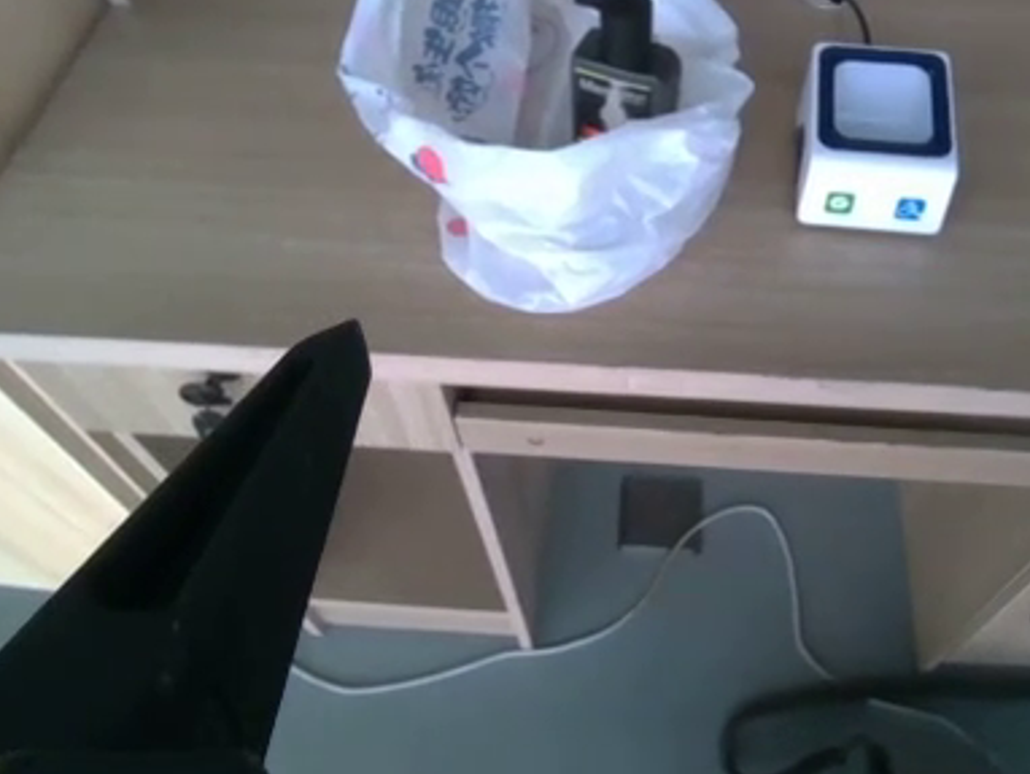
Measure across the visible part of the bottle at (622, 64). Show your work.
Real span: about 6.5 cm
Edges: (572, 64), (680, 64)
Span in the image = 680 - 572 = 108 px
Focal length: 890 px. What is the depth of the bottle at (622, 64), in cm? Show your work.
Distance from the camera = focal length * real span / span in the image = 890 * 6.5 / 108 = 53.6 cm
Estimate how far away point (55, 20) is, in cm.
67.0
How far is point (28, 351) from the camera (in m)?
0.553
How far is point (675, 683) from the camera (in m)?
1.130
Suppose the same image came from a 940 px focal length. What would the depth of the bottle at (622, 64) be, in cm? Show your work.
Distance from the camera = focal length * real span / span in the image = 940 * 6.5 / 108 = 56.6 cm
